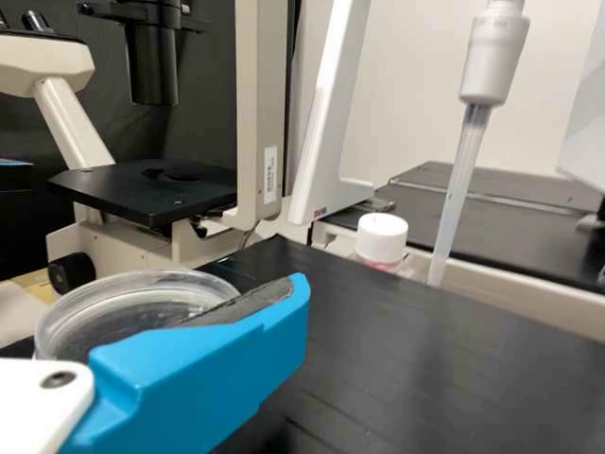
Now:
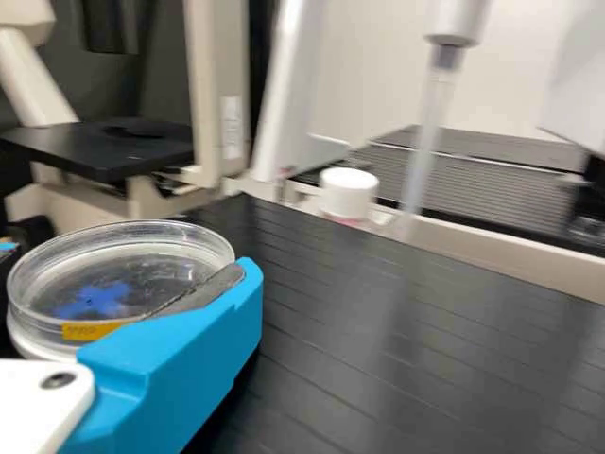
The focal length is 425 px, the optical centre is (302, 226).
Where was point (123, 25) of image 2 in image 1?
[168, 80]
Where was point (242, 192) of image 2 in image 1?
[277, 234]
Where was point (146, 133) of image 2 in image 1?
[183, 176]
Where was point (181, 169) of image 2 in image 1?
[222, 213]
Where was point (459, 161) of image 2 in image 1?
[482, 202]
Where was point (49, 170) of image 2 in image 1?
[89, 210]
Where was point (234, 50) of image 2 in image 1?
[273, 106]
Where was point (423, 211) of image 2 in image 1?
[449, 254]
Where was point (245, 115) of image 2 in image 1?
[279, 162]
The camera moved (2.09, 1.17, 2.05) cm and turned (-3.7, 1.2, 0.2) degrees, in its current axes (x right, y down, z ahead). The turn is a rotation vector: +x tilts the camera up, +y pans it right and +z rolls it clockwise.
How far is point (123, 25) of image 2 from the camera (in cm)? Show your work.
Match in image 1: (168, 80)
Lens distortion: small
With the camera's turn undone = (168, 80) rotated by (3.7, -1.2, -0.2) degrees = (154, 48)
Parallax in x = 154 − 123 = 31 px
Pixels from centre = 154 − 302 = -148 px
Depth = (focal length × move right − pixels from centre × move ahead) / parallax = (425 × 2.09 − (-148) × 2.05) / 31 = (888.25 − (-303.4)) / 31 = 1191.65 / 31 = 38.4 cm
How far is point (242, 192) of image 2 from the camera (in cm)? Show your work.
Match in image 1: (277, 234)
Lens distortion: small
With the camera's turn undone = (277, 234) rotated by (3.7, -1.2, -0.2) degrees = (268, 207)
Parallax in x = 268 − 242 = 26 px
Pixels from centre = 268 − 302 = -34 px
Depth = (focal length × move right − pixels from centre × move ahead) / parallax = (425 × 2.09 − (-34) × 2.05) / 26 = (888.25 − (-69.7)) / 26 = 957.95 / 26 = 36.8 cm
